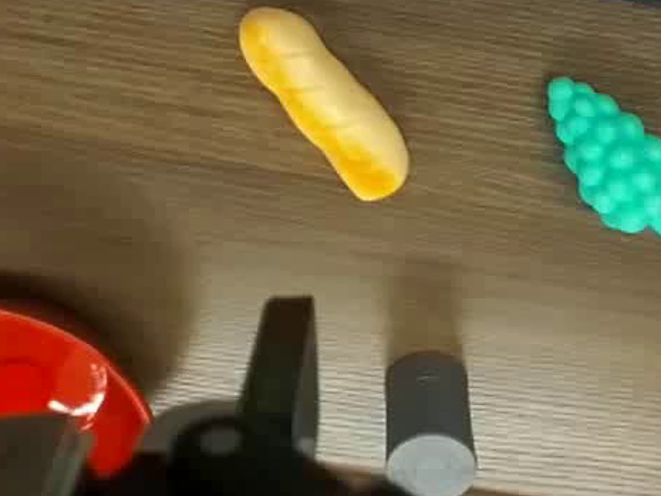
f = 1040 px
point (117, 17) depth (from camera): 44 cm
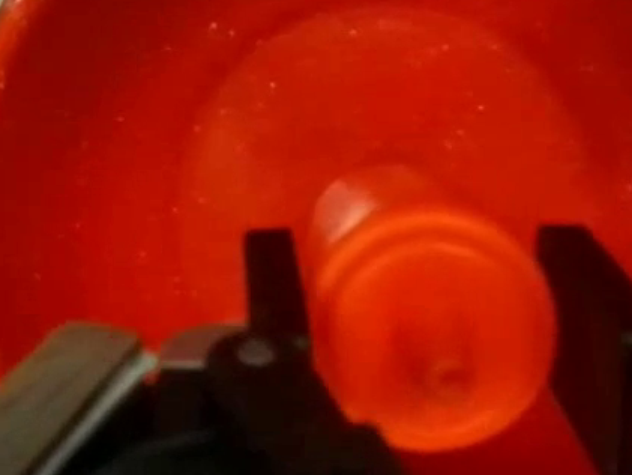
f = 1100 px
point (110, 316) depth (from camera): 23 cm
